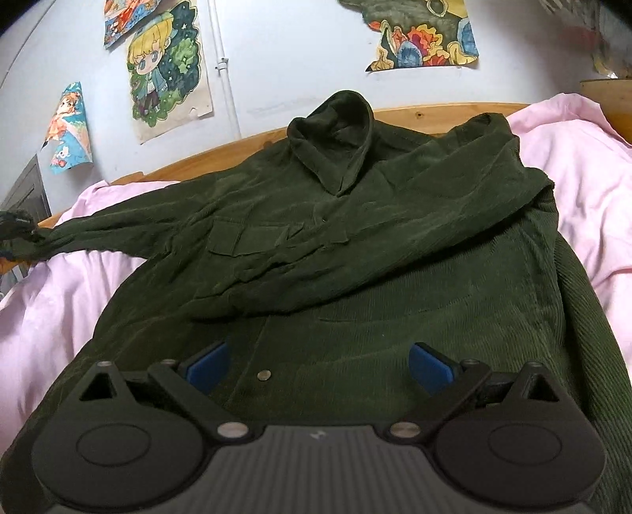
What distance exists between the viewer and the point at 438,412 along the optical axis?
0.197 feet

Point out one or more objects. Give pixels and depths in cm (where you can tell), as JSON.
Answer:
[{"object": "sheet", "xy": [573, 166]}, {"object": "jacket", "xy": [356, 245], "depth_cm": 34.6}, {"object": "wall", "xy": [296, 59], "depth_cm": 49.6}]

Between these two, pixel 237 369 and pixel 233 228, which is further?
pixel 233 228

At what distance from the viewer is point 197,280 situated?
40.0 cm

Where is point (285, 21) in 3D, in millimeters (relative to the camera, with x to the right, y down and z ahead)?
(-72, -531, 452)

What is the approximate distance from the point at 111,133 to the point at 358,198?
2.833 ft

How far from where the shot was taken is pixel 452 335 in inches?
8.57

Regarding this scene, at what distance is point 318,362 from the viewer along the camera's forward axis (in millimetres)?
245

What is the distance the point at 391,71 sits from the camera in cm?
46.3

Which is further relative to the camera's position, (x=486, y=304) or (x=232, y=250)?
(x=232, y=250)

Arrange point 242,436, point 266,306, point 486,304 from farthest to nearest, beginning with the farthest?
point 266,306
point 486,304
point 242,436

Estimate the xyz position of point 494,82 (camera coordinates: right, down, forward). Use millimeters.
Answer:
(340, -370, 406)

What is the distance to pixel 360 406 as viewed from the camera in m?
0.196

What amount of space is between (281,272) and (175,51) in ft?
2.242

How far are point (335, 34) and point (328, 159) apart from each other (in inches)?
11.28

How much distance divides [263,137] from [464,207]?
418 millimetres

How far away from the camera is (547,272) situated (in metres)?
0.196

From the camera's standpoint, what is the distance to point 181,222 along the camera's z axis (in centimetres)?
46.2
